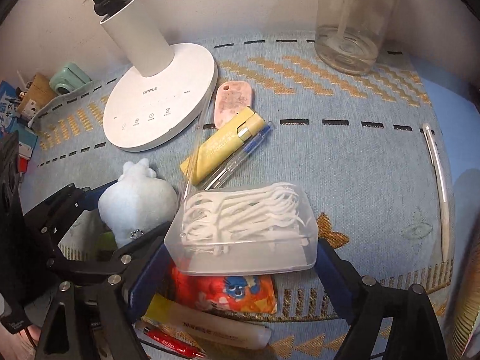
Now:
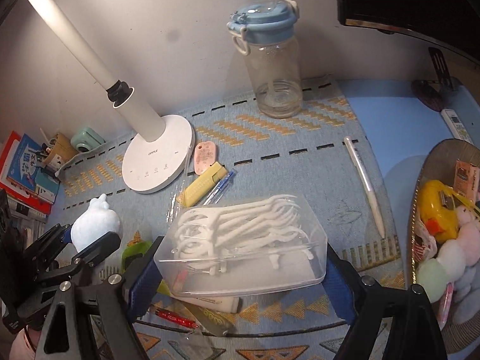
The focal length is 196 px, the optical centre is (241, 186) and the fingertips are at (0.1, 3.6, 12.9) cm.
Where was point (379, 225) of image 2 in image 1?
[445, 245]
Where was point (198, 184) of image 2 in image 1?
[217, 144]
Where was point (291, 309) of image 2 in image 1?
[335, 343]
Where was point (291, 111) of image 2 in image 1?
[360, 69]
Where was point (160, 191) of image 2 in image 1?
[155, 149]
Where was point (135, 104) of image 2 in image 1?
[134, 21]
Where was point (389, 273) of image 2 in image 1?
[437, 301]
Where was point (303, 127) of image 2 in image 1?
[377, 94]
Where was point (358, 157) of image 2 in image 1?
[438, 154]
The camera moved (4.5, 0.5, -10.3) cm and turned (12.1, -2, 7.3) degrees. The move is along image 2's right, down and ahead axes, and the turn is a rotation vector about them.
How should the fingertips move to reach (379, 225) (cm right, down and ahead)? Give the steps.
Same point in image 1: (445, 245)
Lens distortion: too large to triangulate
Estimated depth ≈ 18.6 cm
Right of the camera ≈ 16.3 cm
Down from the camera ≈ 4.5 cm
Offset = (right, down, depth) - fingertips = (16.3, 4.5, 18.6) - (0.1, 3.6, 12.9) = (16.2, 0.9, 5.7) cm
Would the fingertips close on that exact spot? no
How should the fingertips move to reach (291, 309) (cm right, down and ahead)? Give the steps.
Same point in image 1: (335, 343)
Lens distortion: too large to triangulate
Estimated depth ≈ 18.2 cm
Right of the camera ≈ 5.6 cm
Down from the camera ≈ 13.7 cm
Offset = (right, down, depth) - fingertips = (5.6, 13.7, 18.2) - (0.1, 3.6, 12.9) = (5.5, 10.1, 5.3) cm
Would the fingertips close on that exact spot? no
